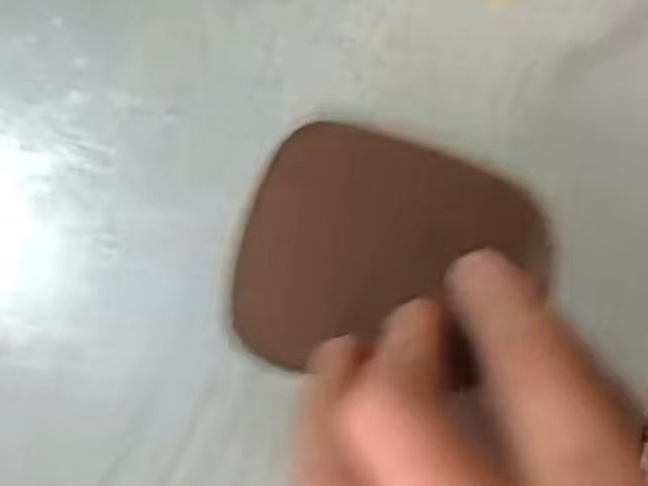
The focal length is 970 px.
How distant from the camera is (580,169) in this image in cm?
27.3

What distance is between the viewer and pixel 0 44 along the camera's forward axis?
0.315 metres

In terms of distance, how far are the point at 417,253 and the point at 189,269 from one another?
6.5cm

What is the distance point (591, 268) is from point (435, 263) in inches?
1.70

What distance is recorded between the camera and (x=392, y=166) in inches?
11.12

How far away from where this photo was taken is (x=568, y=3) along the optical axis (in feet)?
0.949

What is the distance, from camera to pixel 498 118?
0.280 m

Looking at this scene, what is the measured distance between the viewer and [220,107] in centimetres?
29.6

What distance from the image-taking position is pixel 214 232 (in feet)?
0.938

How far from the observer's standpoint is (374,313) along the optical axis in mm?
270

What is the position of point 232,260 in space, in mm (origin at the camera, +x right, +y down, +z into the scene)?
(-25, 4, 283)

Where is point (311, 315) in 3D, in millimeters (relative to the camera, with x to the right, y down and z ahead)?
(-3, 19, 274)

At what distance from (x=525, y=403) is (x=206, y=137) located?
13.0cm

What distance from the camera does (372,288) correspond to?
27.3 centimetres

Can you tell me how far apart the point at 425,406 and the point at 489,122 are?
0.330 ft

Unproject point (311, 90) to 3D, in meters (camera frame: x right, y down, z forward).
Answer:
(-0.004, -0.046, 0.293)

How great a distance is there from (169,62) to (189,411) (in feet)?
0.349

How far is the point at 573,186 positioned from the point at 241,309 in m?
0.100
